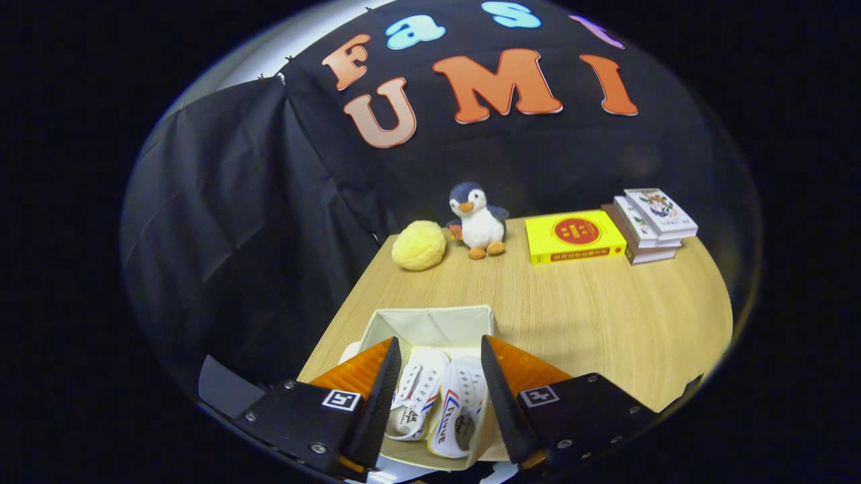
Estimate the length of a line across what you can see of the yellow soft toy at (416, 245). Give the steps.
Actual size: about 15.3 cm
Endpoints: (393, 245), (446, 245)
Size in pixels = 446 - 393 = 53 px
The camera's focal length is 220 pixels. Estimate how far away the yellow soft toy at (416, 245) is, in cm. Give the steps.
Depth = focal length * actual size / size in pixels = 220 * 15.3 / 53 = 63.5 cm
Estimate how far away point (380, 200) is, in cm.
104.8
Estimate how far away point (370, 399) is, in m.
0.070
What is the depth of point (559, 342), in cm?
33.6
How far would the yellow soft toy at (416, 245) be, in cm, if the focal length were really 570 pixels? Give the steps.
Depth = focal length * actual size / size in pixels = 570 * 15.3 / 53 = 164.5 cm
